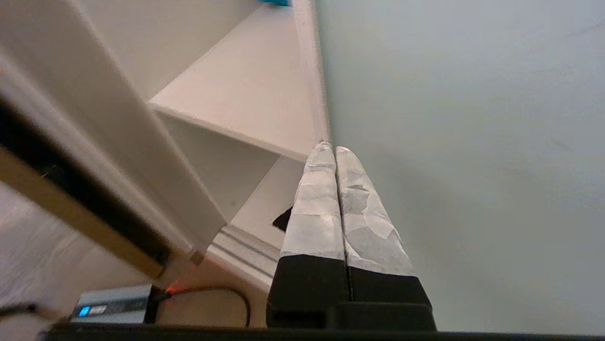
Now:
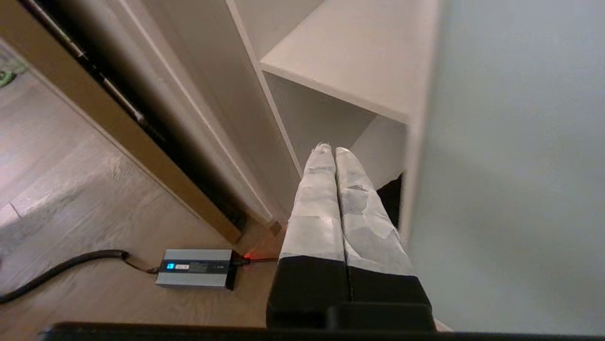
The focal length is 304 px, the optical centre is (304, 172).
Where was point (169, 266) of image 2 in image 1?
[83, 311]
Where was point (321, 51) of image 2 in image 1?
[202, 91]
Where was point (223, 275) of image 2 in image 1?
[141, 312]
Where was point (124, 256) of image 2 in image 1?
[32, 309]
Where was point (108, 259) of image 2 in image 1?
[13, 314]
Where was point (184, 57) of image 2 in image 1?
[68, 100]
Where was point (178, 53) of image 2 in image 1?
[62, 97]
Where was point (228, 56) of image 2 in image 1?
[118, 98]
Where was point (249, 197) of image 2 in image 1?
[164, 229]
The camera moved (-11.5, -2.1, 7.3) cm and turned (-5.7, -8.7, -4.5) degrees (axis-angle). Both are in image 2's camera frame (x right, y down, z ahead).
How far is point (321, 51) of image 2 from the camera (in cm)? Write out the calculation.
Match in image 1: (202, 91)
Lens distortion: small
Without the rotation = (202, 91) rotated by (5.7, 8.7, 4.5) degrees = (256, 55)
Parallax in x = 256 - 321 = -65 px
Pixels from centre = 256 - 304 = -48 px
Depth = (focal length * move right - pixels from centre * move ahead) / parallax = (304 * (-11.5) - (-48) * 7.3) / (-65) = (-3496 - (-350.4)) / (-65) = -3145.6 / (-65) = 48.4 cm
